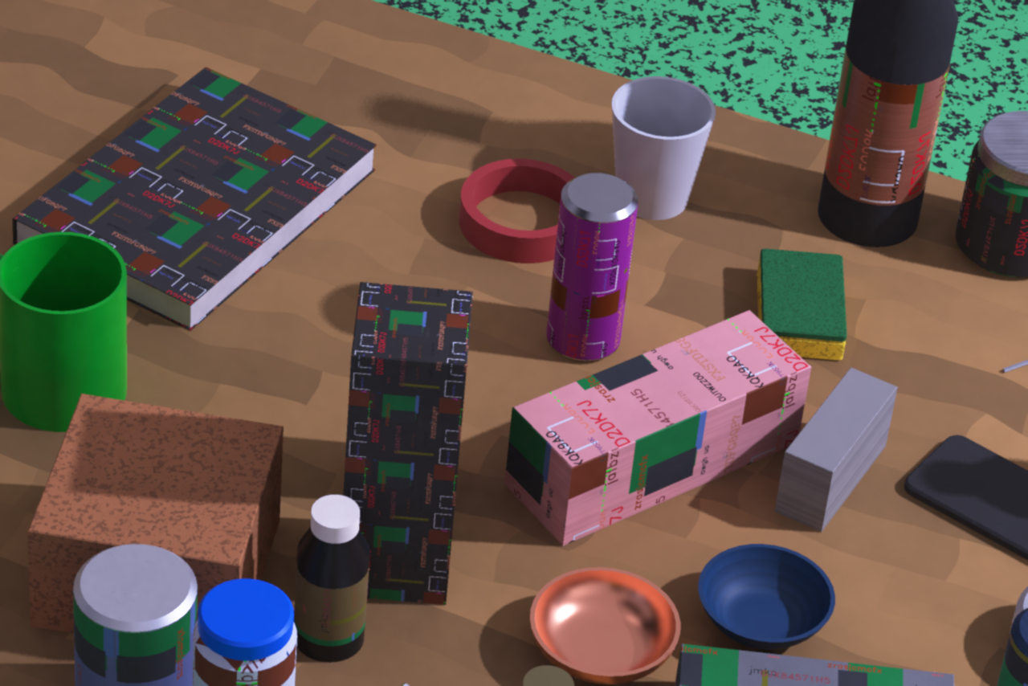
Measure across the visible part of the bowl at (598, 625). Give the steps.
True span: about 9.5 cm
Edge pixels: (531, 625), (679, 625)
Apparent span = 679 - 531 = 148 px
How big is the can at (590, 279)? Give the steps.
True span: about 13.9 cm
Edge pixels: (581, 361), (602, 173)
Apparent span = sqrt((602 - 581)^2 + (361 - 173)^2) = 189 px
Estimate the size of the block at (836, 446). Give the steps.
True span: about 11.8 cm
Edge pixels: (785, 516), (885, 381)
Apparent span = sqrt((885 - 785)^2 + (516 - 381)^2) = 168 px
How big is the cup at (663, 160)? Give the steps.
True span: about 10.6 cm
Edge pixels: (663, 76), (663, 218)
Apparent span = 218 - 76 = 142 px
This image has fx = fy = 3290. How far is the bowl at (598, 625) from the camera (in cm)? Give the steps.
Depth = focal length * true span / apparent span = 3290 * 9.5 / 148 = 211.2 cm
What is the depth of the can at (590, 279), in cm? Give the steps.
Depth = focal length * true span / apparent span = 3290 * 13.9 / 189 = 242.0 cm
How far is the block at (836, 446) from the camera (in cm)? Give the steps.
Depth = focal length * true span / apparent span = 3290 * 11.8 / 168 = 231.1 cm
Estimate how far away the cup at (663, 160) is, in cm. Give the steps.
Depth = focal length * true span / apparent span = 3290 * 10.6 / 142 = 245.6 cm
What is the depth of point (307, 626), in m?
2.08
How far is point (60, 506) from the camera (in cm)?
205.6
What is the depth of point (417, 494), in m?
2.07
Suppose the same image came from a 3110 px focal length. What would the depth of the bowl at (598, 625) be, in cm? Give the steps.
Depth = focal length * true span / apparent span = 3110 * 9.5 / 148 = 199.6 cm
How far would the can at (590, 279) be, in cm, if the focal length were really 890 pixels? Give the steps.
Depth = focal length * true span / apparent span = 890 * 13.9 / 189 = 65.5 cm
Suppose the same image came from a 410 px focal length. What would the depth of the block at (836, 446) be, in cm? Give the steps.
Depth = focal length * true span / apparent span = 410 * 11.8 / 168 = 28.8 cm
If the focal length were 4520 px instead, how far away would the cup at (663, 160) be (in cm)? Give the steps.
Depth = focal length * true span / apparent span = 4520 * 10.6 / 142 = 337.4 cm
